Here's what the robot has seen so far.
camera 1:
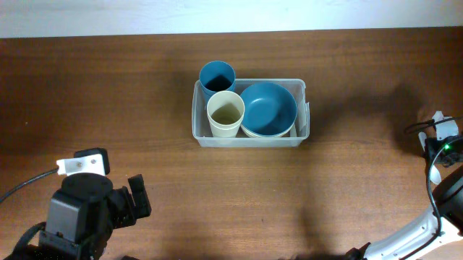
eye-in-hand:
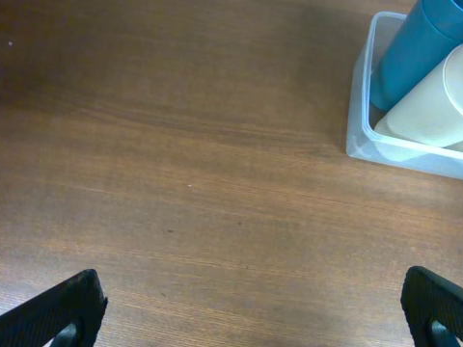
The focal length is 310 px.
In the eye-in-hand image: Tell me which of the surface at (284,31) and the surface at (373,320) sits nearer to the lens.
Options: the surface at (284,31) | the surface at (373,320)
the surface at (373,320)
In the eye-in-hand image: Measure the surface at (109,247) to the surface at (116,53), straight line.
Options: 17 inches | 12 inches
12 inches
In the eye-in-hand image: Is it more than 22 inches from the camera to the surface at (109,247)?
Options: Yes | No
No
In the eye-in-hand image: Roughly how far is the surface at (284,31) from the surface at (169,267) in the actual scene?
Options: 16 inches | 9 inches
16 inches
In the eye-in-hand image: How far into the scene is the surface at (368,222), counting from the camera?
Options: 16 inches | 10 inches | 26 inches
16 inches
